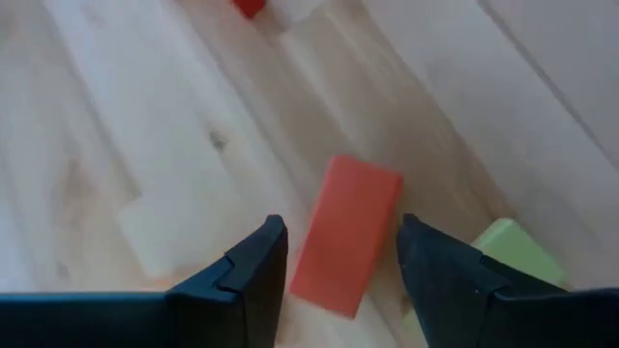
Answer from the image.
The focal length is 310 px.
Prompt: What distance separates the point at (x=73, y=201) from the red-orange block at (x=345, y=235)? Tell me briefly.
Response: Estimated: 16.4 centimetres.

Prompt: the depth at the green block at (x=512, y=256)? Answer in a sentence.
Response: The green block at (x=512, y=256) sits about 12.5 centimetres away.

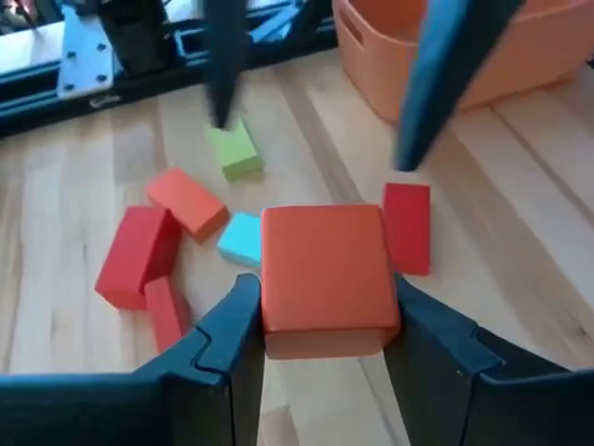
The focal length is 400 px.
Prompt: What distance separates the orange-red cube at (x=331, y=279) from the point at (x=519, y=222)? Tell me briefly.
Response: Estimated: 22.3 centimetres.

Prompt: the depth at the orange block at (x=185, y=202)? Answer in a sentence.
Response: The orange block at (x=185, y=202) sits about 27.5 centimetres away.

